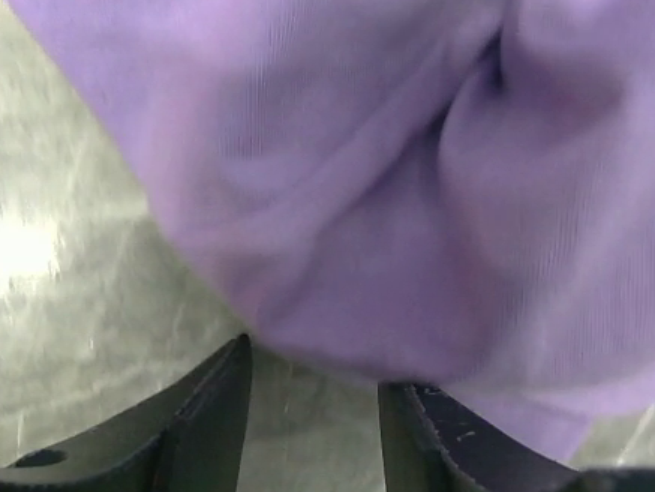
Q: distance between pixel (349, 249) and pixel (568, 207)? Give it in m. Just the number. 0.042
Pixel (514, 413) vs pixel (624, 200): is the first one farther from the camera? yes
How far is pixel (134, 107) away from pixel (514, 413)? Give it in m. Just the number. 0.129
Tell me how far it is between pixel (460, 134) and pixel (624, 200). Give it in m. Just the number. 0.032
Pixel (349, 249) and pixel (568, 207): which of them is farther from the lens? pixel (349, 249)
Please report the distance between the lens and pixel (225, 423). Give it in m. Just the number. 0.116
